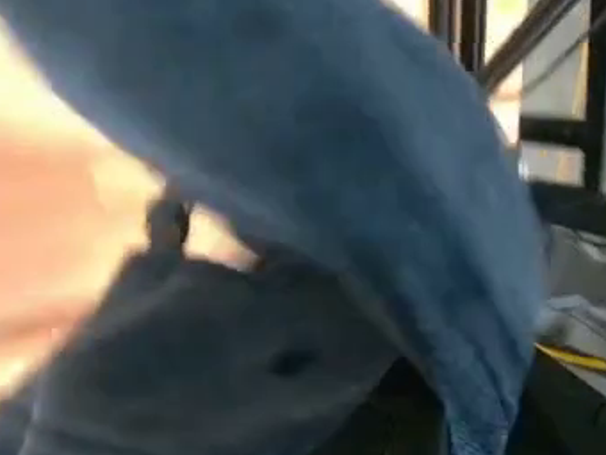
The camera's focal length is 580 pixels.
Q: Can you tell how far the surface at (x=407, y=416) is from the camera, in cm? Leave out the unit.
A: 6.7
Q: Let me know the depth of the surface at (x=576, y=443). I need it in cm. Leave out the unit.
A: 5.7
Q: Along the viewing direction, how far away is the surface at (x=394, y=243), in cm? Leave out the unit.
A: 9.2
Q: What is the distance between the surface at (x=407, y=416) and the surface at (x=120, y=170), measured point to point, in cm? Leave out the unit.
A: 37.2
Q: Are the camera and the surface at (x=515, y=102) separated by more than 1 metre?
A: no
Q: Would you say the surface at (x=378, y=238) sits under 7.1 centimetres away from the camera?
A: no
